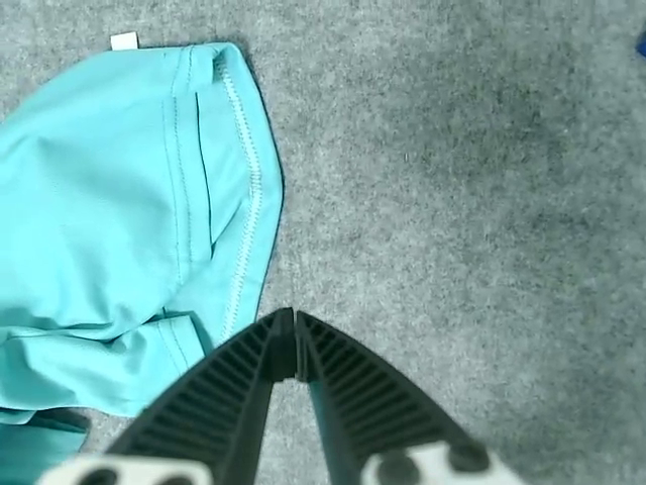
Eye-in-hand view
the teal shirt at [112, 202] / the spot at [356, 200] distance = 11.0 centimetres
distance from the spot at [518, 173] to the spot at [519, 376] = 10.7 centimetres
the teal shirt at [112, 202] camera distance = 20.3 centimetres
the spot at [593, 316] distance to camera = 22.9 centimetres
farther one between the spot at [519, 376] and the spot at [458, 135] = The spot at [519, 376]
the spot at [356, 200] range from camera = 21.5 centimetres
